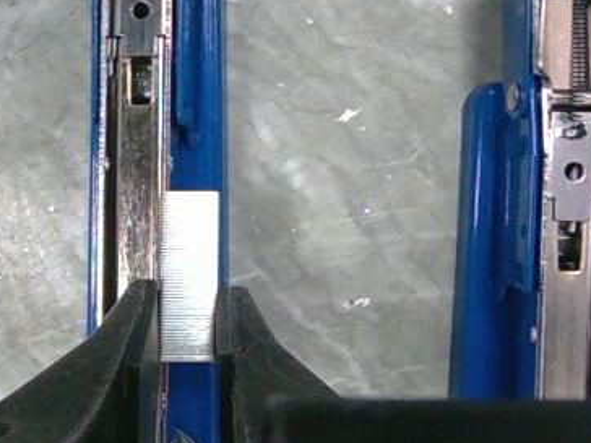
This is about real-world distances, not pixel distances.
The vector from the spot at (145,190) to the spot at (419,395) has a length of 86 millimeters.
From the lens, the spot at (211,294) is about 146 millimeters away.
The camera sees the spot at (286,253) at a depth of 180 millimeters.
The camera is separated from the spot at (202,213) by 147 millimeters.
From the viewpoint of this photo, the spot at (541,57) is 154 millimeters away.
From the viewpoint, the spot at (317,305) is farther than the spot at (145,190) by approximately 28 millimeters.
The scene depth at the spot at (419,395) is 182 millimeters.
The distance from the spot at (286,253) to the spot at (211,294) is 38 millimeters.
